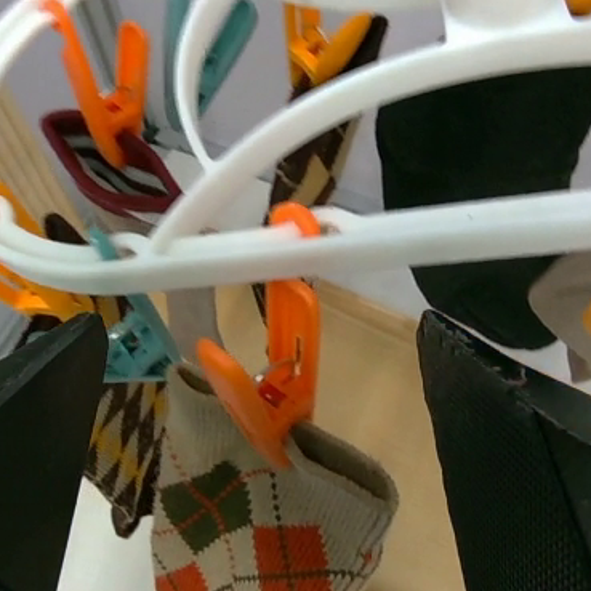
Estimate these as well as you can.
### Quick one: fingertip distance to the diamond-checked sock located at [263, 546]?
Approximately 2.5 in

